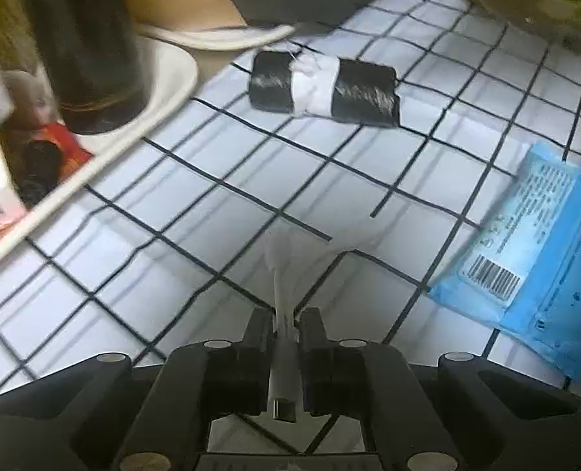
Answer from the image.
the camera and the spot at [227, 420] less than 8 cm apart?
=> nope
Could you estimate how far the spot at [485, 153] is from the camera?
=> 26.2 cm
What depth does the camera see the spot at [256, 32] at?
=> 34.7 cm
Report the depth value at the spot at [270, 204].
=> 24.7 cm
